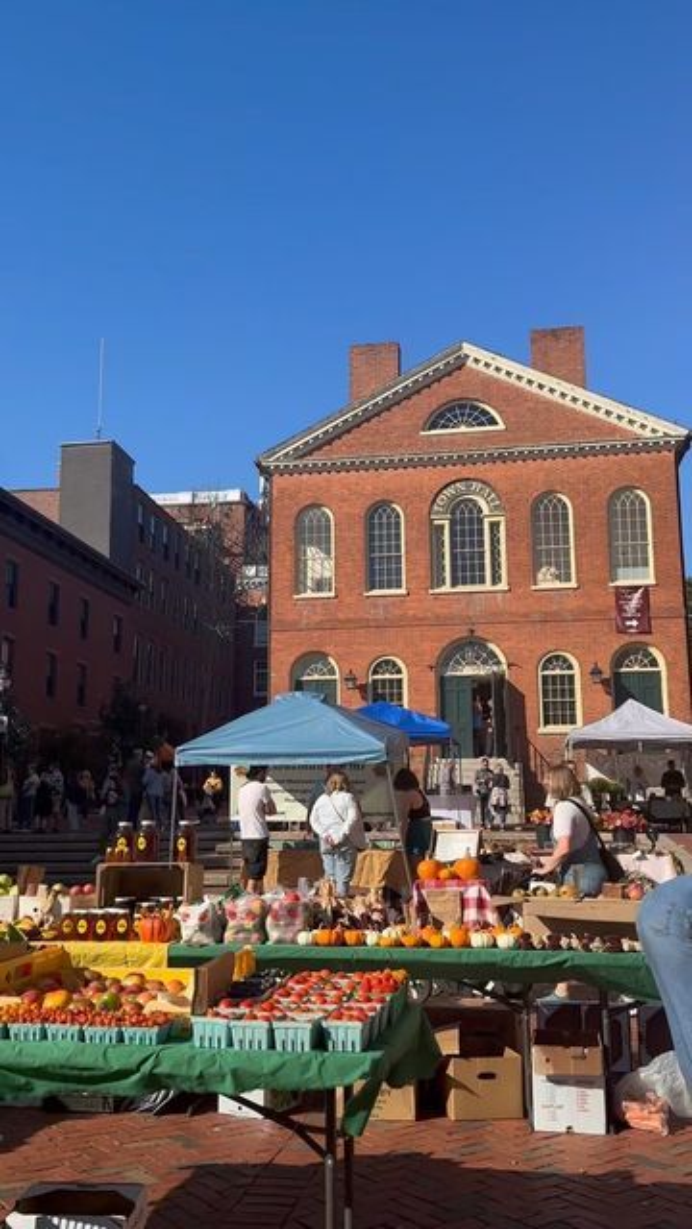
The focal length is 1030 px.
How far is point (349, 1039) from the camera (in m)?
3.812
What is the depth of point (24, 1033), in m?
4.066
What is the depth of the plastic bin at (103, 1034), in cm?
399.2
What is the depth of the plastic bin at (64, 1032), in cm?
405.5
